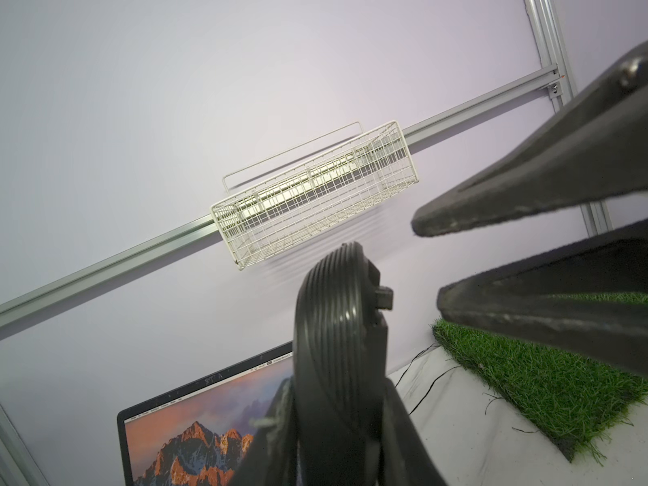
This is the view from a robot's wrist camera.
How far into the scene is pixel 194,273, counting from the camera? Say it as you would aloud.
fifty-one centimetres

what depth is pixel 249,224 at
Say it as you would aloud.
forty-nine centimetres

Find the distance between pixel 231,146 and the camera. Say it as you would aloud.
forty-nine centimetres

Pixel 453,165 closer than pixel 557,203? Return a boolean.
false

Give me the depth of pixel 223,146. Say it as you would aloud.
forty-nine centimetres

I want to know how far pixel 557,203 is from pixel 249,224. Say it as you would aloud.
forty-seven centimetres

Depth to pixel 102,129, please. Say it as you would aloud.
forty-seven centimetres

